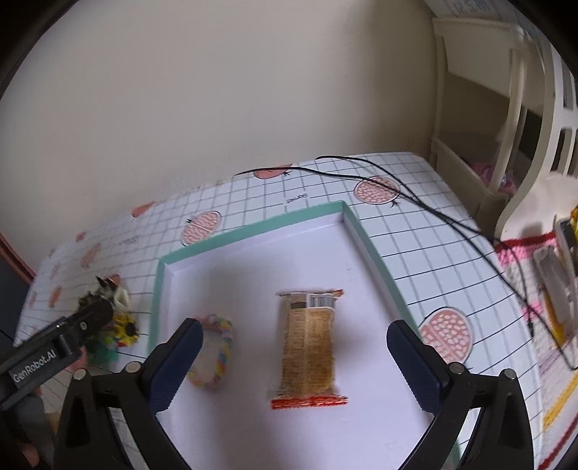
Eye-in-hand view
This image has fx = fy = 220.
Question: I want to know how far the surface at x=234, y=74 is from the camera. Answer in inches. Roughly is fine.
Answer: 11 inches.

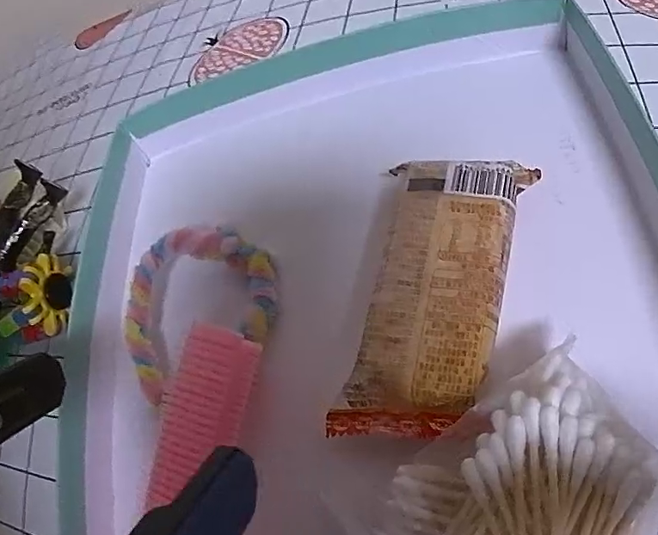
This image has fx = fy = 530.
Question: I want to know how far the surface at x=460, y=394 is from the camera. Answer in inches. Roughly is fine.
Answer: 6 inches.

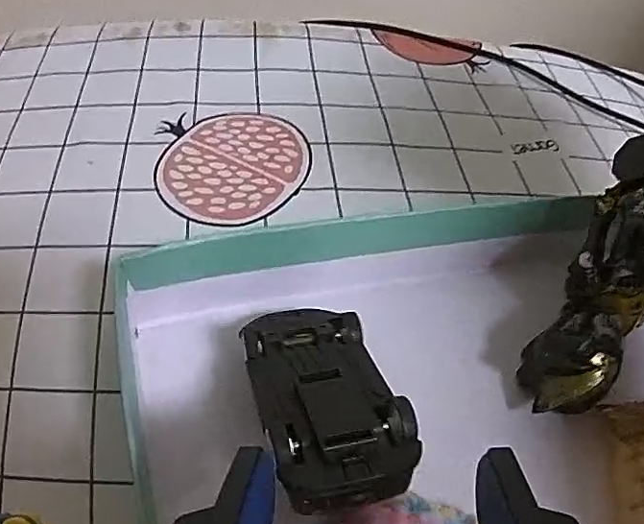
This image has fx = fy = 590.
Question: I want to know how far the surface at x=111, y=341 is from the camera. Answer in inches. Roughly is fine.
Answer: 7 inches.

